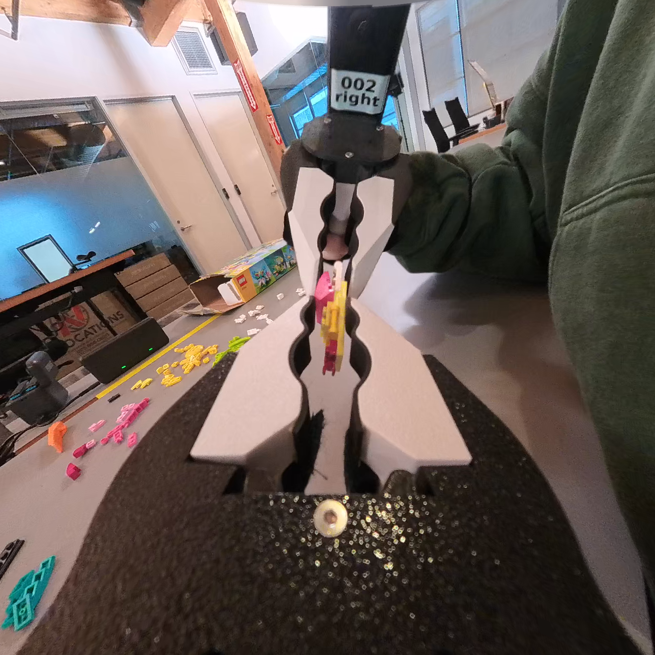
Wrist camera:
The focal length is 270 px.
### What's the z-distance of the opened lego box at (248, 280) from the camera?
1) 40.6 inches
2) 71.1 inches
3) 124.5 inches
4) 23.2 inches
4

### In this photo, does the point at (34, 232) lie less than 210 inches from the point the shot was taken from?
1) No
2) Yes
2

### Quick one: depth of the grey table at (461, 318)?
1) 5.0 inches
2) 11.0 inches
2

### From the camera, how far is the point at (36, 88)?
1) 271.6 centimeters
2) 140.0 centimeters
1

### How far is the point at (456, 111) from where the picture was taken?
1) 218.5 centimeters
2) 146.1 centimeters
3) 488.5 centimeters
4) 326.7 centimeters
4

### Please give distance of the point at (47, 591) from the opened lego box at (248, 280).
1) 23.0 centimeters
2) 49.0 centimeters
2

